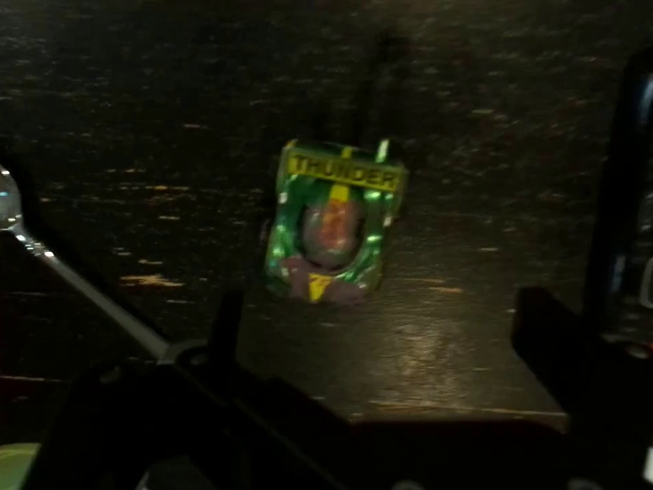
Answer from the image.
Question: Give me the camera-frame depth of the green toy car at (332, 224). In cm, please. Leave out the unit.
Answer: 21

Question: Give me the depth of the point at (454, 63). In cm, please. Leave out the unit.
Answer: 24

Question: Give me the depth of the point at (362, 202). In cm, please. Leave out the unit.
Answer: 21

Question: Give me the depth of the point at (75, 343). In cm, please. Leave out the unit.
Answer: 27

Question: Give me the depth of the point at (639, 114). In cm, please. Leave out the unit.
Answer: 23

